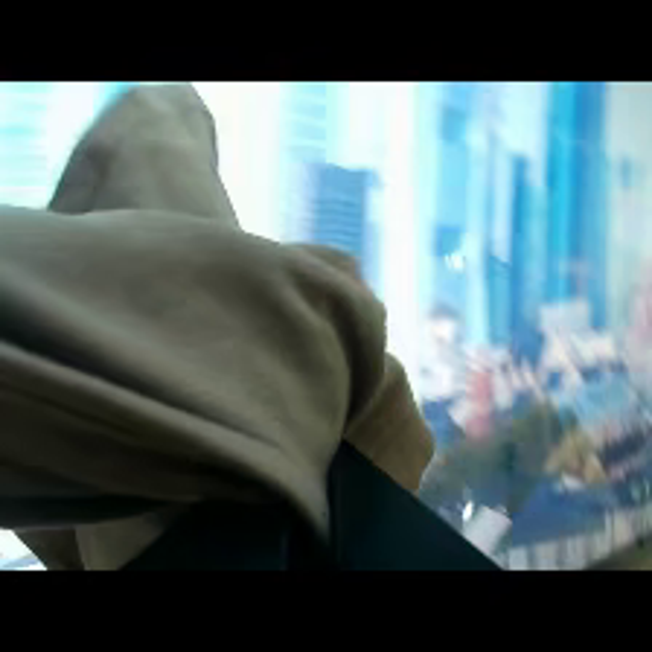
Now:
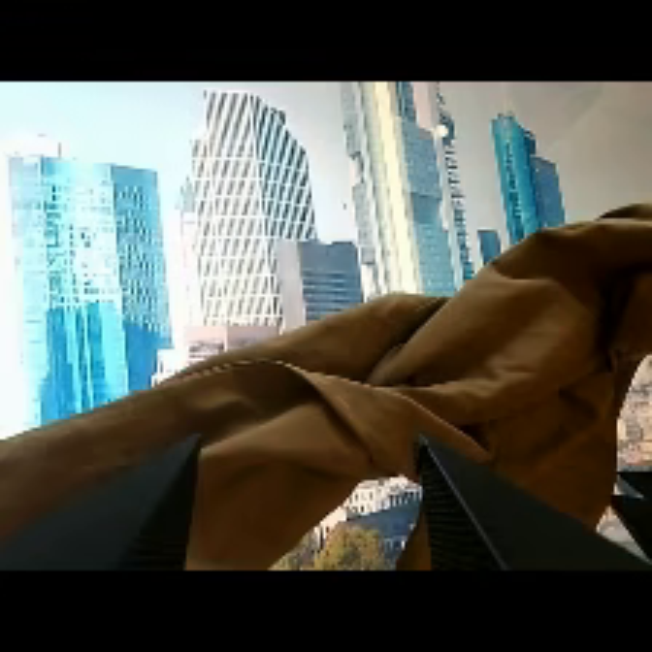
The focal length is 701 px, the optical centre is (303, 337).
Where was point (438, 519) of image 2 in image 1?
on the gripper
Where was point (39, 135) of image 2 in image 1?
out of view
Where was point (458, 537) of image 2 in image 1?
on the gripper
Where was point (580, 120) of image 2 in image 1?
out of view
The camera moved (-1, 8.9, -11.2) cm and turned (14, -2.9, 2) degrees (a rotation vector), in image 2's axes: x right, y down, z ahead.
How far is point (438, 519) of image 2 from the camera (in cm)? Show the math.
Same point in image 1: it moves with the camera, so can't triangulate
Depth ≈ 12.0 cm
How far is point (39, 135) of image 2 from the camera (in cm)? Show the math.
Same point in image 1: out of view, so can't triangulate
Depth ≈ 40.3 cm
